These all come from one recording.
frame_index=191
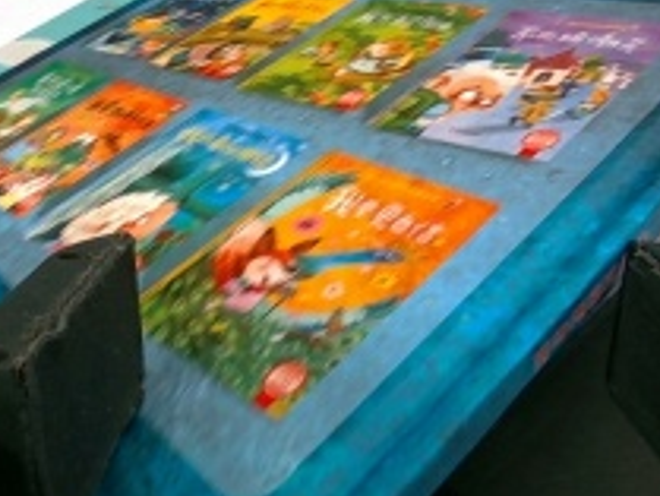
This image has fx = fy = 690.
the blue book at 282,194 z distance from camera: 4.9 inches
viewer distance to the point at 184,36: 8.2 inches
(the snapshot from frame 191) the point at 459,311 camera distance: 3.5 inches
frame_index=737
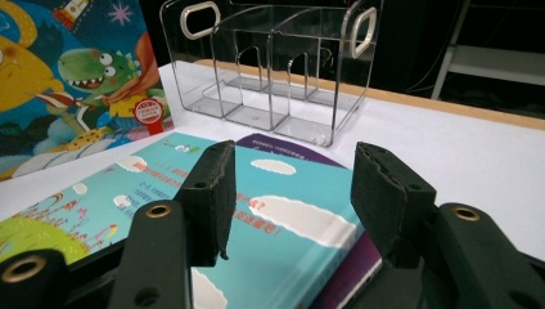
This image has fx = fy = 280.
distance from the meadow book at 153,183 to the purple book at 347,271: 6.7 inches
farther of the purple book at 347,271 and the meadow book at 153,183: the meadow book
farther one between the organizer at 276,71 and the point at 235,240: the organizer at 276,71
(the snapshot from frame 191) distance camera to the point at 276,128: 6.0 inches
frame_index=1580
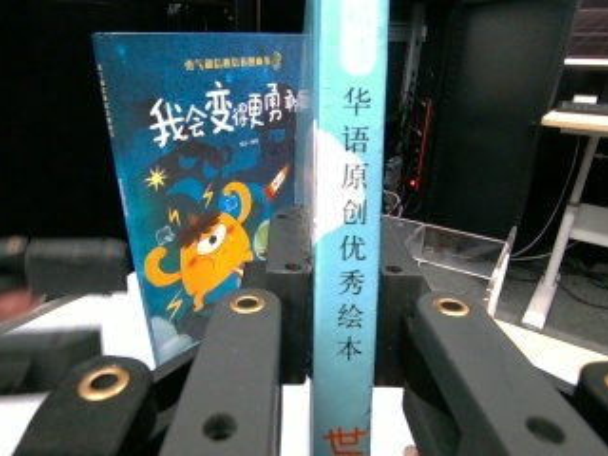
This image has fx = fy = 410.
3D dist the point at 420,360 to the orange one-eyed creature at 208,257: 12.3 inches
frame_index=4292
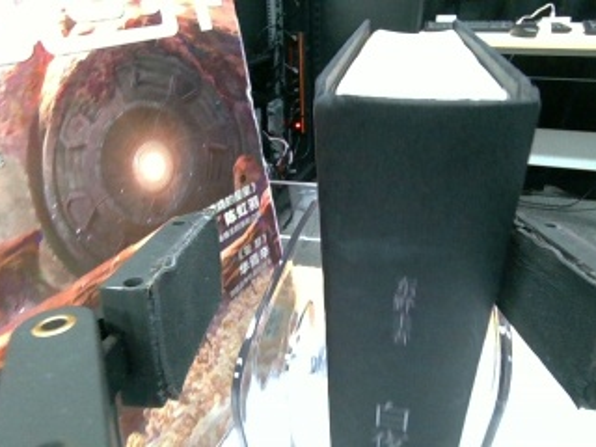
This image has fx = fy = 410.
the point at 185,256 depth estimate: 3.2 inches
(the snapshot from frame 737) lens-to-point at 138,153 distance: 11.8 inches
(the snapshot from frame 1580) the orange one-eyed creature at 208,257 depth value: 14.5 inches
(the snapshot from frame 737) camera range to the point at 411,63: 59.1 inches
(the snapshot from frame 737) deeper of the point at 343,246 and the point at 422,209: the point at 343,246
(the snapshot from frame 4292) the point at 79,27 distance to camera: 5.8 inches
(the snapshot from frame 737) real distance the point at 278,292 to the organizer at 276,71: 10.4 inches
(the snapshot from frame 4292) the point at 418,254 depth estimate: 3.1 inches
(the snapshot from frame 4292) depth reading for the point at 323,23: 62.9 inches
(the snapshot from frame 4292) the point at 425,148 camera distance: 2.7 inches
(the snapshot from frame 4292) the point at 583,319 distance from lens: 2.5 inches
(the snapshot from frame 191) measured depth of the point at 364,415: 3.2 inches
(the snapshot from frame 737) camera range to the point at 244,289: 4.8 inches
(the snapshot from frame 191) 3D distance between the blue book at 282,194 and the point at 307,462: 2.3 inches
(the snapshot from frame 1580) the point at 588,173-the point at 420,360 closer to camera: the point at 420,360
